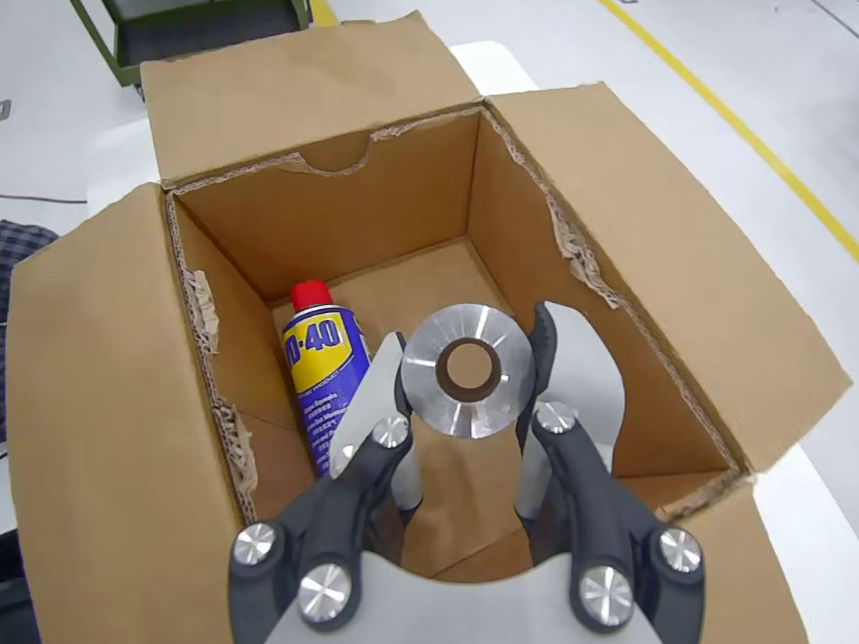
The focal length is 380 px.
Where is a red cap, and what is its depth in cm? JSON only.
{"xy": [311, 293], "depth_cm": 31.9}
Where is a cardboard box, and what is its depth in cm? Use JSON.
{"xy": [347, 155], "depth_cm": 26.6}
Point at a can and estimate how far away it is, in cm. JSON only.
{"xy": [322, 339], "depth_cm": 28.8}
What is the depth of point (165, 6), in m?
1.193
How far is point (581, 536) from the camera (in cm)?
6.7
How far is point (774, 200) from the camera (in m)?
1.424
